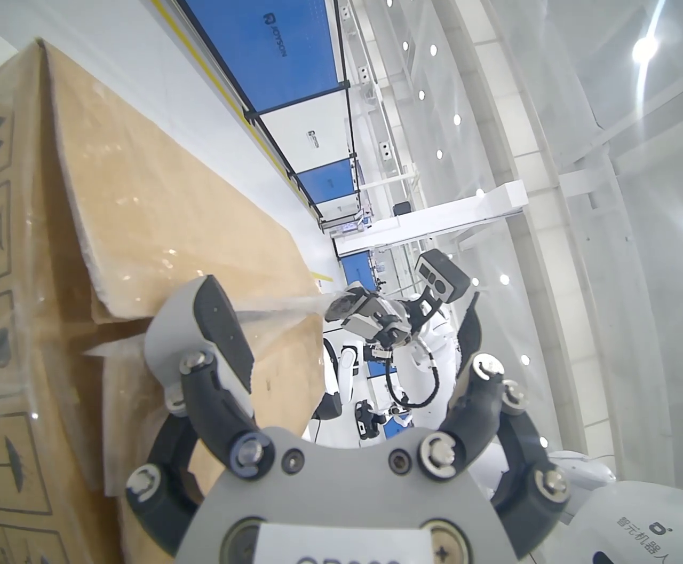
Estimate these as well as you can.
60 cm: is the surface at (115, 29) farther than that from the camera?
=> yes
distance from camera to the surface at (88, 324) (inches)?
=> About 3.3 in.
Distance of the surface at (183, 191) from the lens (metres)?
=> Roughly 0.145 m from the viewpoint.
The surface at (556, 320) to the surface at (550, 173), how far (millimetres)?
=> Approximately 3689 mm.
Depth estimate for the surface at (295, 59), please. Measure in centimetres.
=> Around 212.4 cm.
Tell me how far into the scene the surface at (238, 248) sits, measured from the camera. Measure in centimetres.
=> 18.4 cm, roughly.
